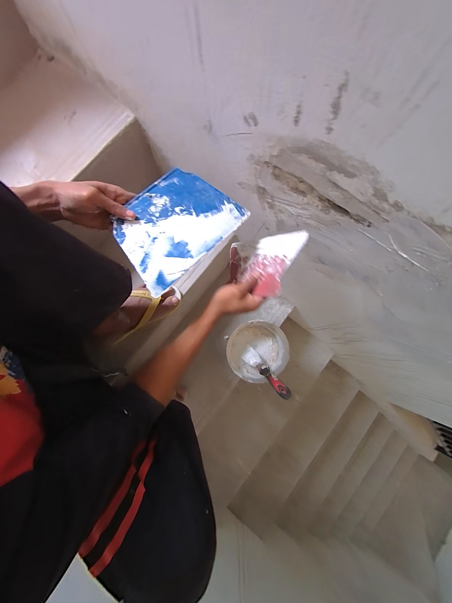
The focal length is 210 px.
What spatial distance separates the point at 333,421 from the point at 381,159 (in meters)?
1.046

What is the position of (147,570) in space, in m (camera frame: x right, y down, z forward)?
(-0.098, 0.338, 0.259)

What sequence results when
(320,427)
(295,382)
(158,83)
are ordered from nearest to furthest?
1. (158,83)
2. (295,382)
3. (320,427)

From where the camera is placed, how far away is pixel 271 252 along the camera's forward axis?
377 mm

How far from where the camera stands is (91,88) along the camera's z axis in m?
0.439

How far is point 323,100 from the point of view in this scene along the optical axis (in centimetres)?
19.8

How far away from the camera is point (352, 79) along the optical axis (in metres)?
0.174

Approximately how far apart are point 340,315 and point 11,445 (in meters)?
0.648

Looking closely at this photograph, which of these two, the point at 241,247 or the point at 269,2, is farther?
the point at 241,247

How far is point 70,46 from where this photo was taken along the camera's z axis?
381mm

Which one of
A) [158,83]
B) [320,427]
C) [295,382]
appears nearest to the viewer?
[158,83]

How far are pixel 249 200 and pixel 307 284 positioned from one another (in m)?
0.274

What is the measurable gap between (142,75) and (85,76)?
223 millimetres

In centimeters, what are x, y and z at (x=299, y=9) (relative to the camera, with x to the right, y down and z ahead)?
(5.8, -23.1, 16.2)

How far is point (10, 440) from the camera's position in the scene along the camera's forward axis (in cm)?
18.8

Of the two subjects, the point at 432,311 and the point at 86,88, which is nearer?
the point at 432,311

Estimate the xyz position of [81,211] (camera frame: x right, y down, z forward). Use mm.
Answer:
(-217, -136, 309)

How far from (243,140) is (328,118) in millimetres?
130

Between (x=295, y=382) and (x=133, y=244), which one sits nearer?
(x=133, y=244)

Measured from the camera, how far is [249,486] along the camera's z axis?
3.002ft

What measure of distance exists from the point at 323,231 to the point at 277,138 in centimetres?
15.8

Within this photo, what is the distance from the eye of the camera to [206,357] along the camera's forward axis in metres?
0.723

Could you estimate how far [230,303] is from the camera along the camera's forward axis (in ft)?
1.169
